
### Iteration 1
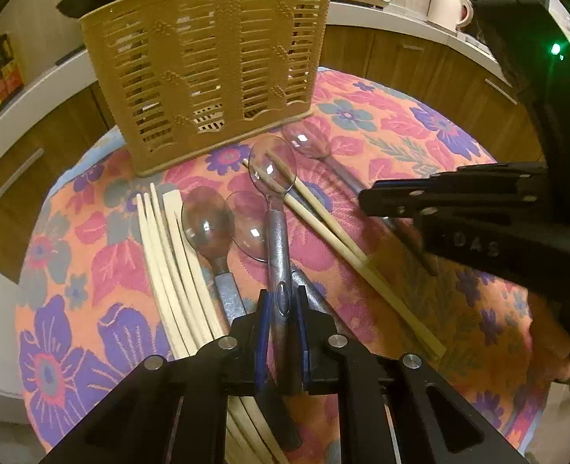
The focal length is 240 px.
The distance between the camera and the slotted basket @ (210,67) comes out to 134mm.

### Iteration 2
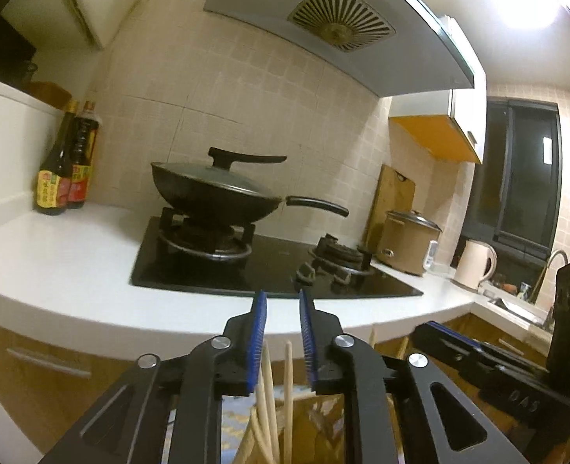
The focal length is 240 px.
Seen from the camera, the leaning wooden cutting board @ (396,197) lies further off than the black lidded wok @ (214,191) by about 756mm.
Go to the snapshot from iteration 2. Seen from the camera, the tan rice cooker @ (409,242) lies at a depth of 877mm.
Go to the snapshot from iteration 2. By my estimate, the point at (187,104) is 657mm from the camera.
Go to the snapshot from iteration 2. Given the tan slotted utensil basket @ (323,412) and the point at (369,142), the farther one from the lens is the point at (369,142).
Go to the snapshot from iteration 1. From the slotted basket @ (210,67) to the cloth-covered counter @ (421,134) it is 237mm.
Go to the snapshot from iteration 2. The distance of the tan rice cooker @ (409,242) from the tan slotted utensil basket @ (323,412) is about 878mm.
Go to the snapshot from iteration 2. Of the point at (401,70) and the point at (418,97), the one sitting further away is the point at (418,97).
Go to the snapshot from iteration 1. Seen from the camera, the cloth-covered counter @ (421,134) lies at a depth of 235mm.
